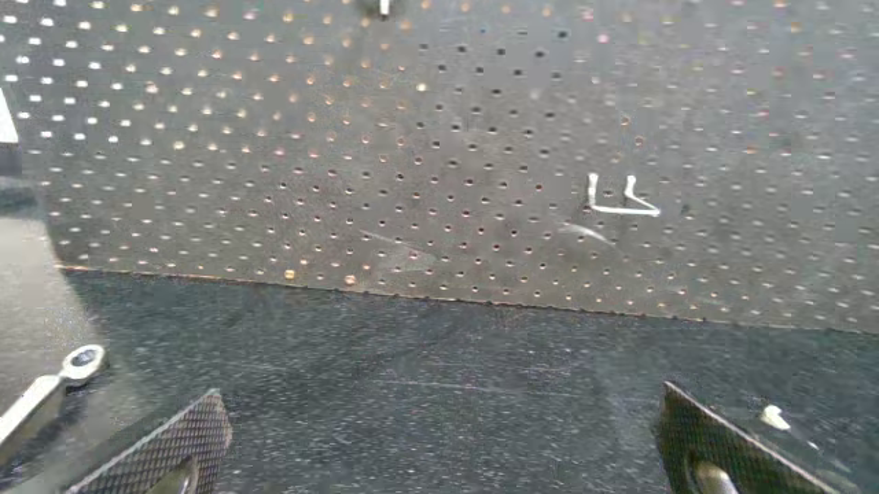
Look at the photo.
To get my fingers lined up with the wrench near (35, 409), which way and how far do I move sideways? A rough figure will do.
Left by 24 cm.
left or right of the jaws: the perforated pegboard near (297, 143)
Left.
What's the camera's distance to the perforated pegboard? A rough figure will do.
Approx. 33 cm.
Estimate the camera's range to the wrench near (35, 409). A rough figure will do.
Approx. 26 cm.
